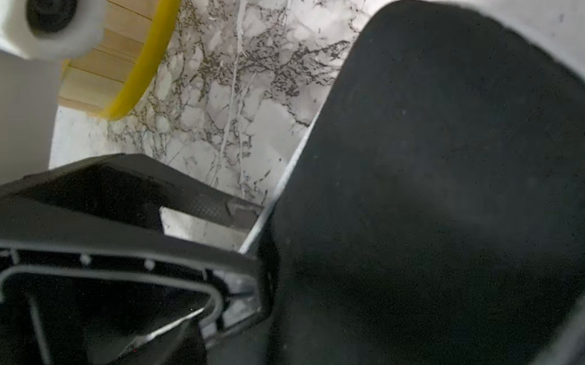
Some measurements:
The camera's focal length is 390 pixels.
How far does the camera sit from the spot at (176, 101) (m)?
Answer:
0.274 m, roughly.
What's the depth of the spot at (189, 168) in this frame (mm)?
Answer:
It's 243 mm away.
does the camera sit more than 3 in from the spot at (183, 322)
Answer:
yep
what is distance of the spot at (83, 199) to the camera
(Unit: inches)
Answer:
About 5.9 in from the camera.
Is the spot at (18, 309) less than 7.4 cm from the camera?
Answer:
nope
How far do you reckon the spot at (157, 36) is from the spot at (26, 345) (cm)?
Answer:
Around 22.7 cm, point to point.
